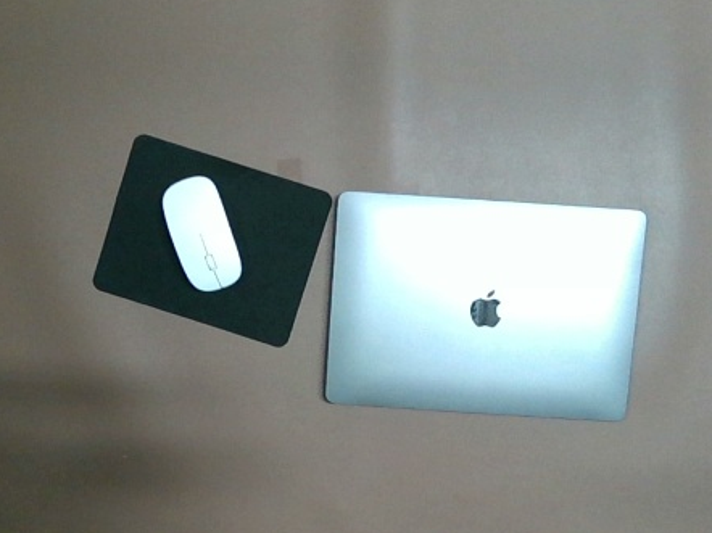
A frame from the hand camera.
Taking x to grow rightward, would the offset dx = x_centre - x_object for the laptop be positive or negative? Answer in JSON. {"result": "negative"}
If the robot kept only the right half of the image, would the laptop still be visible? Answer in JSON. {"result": "yes"}
